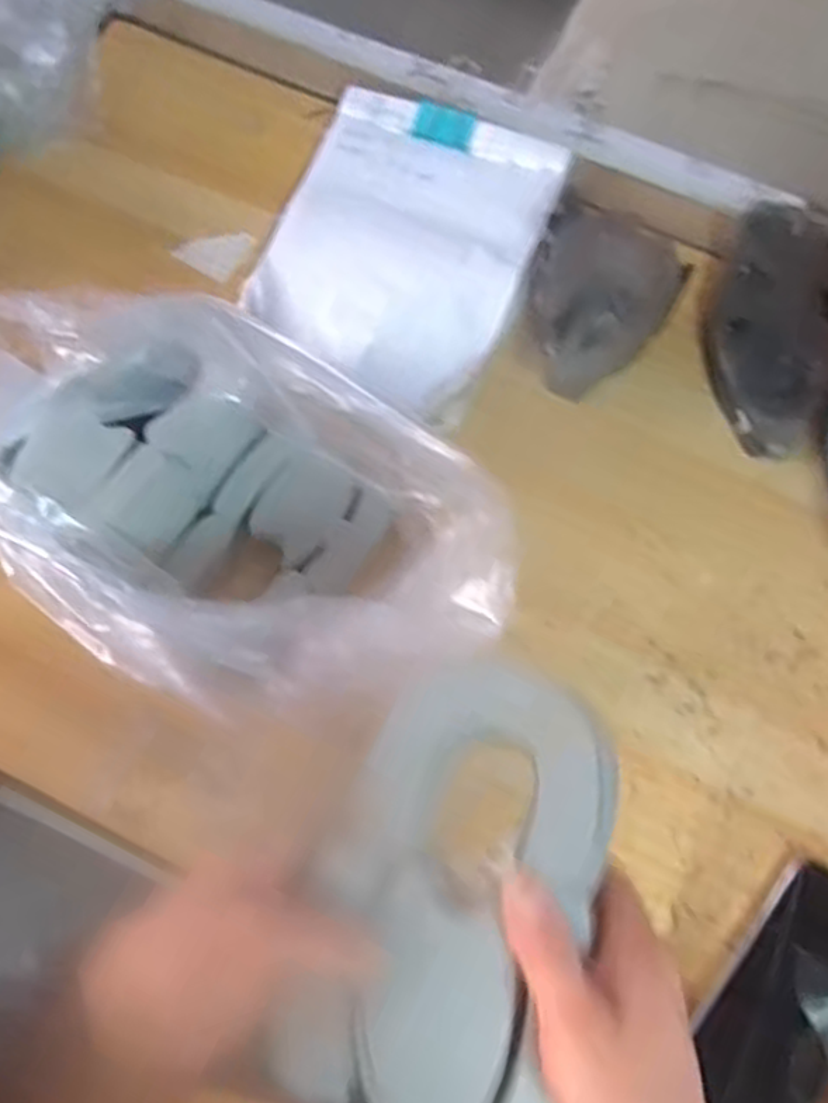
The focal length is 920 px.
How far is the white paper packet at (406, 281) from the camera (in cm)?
72.6
